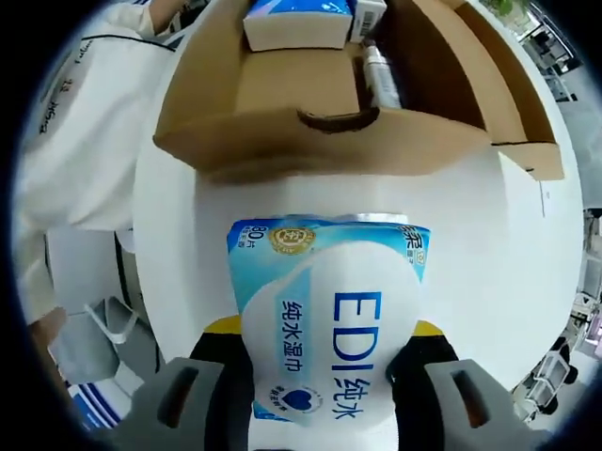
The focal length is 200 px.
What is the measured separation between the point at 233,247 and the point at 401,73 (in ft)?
0.592

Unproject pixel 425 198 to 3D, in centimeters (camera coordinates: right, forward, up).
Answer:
(9.4, 15.2, 2.7)

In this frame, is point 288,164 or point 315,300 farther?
point 288,164

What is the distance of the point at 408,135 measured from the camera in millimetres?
73

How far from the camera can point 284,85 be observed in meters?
0.144

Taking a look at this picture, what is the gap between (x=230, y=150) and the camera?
84mm

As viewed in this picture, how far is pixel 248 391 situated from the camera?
2.38 inches

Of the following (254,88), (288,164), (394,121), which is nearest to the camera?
(394,121)

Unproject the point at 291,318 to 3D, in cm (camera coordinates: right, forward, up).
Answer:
(-0.9, 6.7, -3.2)

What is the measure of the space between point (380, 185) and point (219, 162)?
118mm

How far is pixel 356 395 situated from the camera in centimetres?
6.1

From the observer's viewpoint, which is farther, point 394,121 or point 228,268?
point 228,268

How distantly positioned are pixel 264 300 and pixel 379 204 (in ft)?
0.381

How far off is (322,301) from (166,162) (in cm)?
19.5

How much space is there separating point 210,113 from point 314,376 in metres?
0.156

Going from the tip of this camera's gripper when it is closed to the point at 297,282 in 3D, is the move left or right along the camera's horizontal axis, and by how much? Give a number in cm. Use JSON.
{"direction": "left", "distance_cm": 1.8}

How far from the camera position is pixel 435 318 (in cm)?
15.5

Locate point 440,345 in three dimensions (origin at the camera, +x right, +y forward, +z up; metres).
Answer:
(0.054, 0.063, -0.050)

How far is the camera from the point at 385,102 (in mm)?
118

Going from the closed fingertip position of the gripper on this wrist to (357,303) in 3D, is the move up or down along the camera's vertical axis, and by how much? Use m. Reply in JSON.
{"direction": "up", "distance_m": 0.029}

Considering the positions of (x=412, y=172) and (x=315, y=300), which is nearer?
(x=315, y=300)

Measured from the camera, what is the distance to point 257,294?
72 millimetres

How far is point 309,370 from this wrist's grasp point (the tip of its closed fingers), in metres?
0.065

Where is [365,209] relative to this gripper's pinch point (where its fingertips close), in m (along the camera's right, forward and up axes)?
(0.026, 0.023, 0.071)

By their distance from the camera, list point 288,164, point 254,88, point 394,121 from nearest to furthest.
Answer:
point 394,121 → point 288,164 → point 254,88

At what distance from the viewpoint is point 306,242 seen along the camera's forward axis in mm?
76

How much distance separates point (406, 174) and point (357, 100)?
3.11 inches
